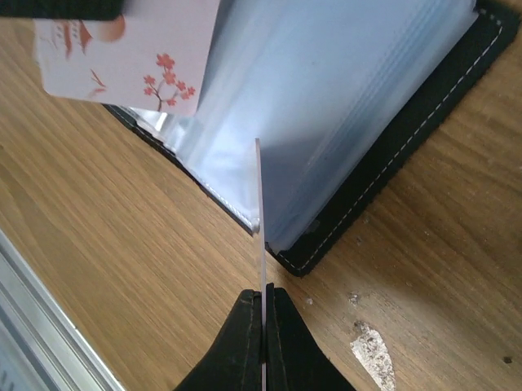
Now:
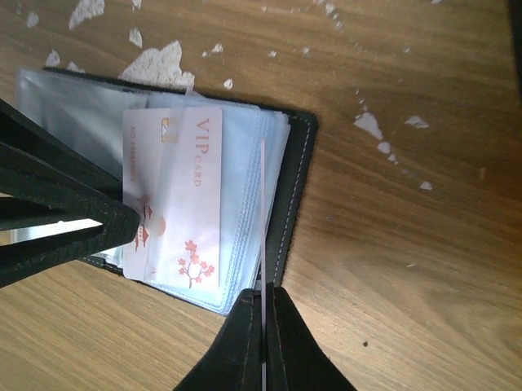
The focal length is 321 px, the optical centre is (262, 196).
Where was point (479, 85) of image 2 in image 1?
out of view
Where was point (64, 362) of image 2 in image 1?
[107, 255]
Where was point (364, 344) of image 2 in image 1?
[506, 360]
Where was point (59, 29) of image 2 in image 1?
out of view
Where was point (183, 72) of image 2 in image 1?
out of view
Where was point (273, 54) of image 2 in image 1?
out of view
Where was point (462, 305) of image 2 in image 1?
out of view
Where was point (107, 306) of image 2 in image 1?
[164, 209]
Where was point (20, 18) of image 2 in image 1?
out of view
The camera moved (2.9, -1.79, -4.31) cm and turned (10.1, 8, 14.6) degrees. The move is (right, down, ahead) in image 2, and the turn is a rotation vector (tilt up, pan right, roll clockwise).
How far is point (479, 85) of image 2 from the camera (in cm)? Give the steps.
Match in image 1: out of view, so can't triangulate
Estimated depth ~ 12.4 cm
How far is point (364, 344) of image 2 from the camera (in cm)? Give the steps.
Match in image 1: (506, 360)
Lens distortion: small
Without the rotation = (506, 360) rotated by (-10.1, -8, -14.6) degrees = (498, 353)
Parallax in x = 498 - 364 = 134 px
Pixels from centre = 498 - 262 = 236 px
Depth = (focal length * move right - pixels from centre * move ahead) / parallax = (321 * 2.9 - 236 * (-4.31)) / 134 = (930.9 - (-1017.16)) / 134 = 1948.06 / 134 = 14.5 cm
